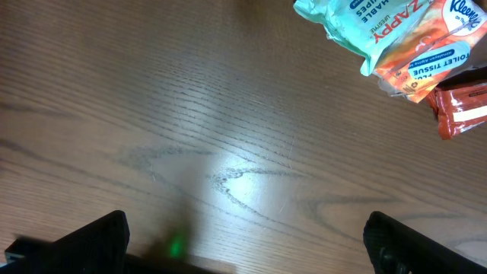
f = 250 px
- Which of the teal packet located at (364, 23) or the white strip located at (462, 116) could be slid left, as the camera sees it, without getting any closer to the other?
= the teal packet
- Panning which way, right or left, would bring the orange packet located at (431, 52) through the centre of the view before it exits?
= right
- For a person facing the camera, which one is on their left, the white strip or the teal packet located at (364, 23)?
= the white strip
